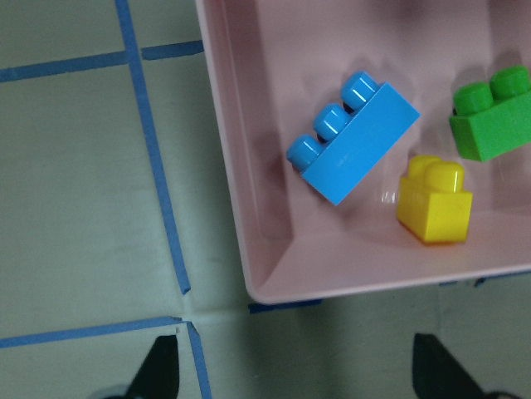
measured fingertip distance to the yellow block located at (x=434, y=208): 17 cm
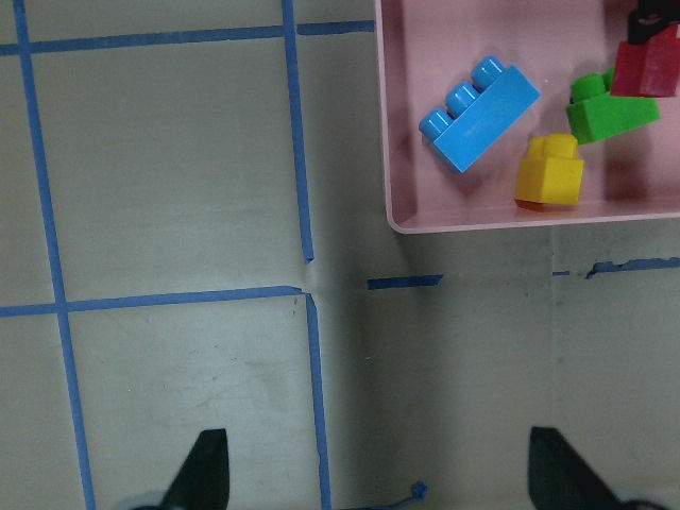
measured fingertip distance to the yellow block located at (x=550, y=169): 32 cm
